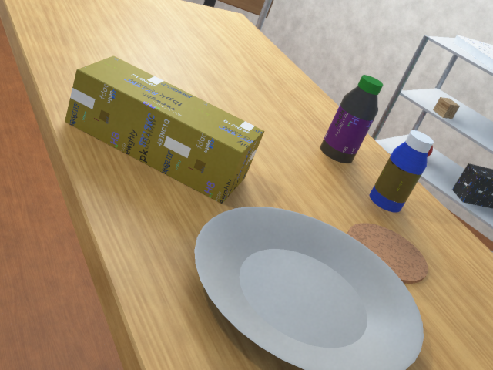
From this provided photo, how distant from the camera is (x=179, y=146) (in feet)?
2.050

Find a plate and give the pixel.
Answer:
[307,291]

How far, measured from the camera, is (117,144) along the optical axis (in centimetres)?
64.9

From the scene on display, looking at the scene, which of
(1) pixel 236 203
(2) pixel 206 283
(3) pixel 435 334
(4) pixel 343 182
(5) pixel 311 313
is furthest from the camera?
(4) pixel 343 182

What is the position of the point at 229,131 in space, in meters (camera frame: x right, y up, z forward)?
(-0.018, 0.056, 0.634)

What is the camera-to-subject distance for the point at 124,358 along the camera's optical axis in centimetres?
45.1

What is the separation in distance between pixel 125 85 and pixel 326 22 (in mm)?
2979

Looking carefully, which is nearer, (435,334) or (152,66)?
(435,334)

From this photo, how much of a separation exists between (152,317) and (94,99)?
271mm

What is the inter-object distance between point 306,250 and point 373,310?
0.292 ft

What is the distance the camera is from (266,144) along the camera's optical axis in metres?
0.794

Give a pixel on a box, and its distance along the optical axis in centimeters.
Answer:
(163, 126), 62.2 centimeters

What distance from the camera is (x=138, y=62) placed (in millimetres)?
870

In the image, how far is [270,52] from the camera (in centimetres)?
113.1

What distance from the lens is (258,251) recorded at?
58.0cm

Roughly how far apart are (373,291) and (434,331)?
69 mm

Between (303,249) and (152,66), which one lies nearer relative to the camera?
(303,249)

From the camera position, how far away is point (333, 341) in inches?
20.10

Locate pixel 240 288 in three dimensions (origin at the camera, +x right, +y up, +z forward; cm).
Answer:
(-0.5, -8.9, 52.4)
